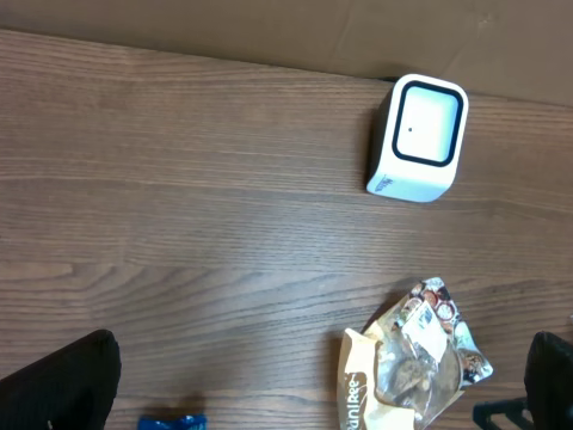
What's the camera depth reading for the spot at pixel [12, 140], in m? Leave out the unit.
Answer:
0.424
Depth of the spot at pixel [96, 349] from the viewer, in m? Leave out the unit.
Answer:
0.088
does the spot at pixel [135, 164] exceed 1 m in distance from the camera
(yes/no)
Answer:
no
Is the spot at pixel [213, 90] at a shallower depth than the spot at pixel [32, 290]? (yes/no)
Answer:
no
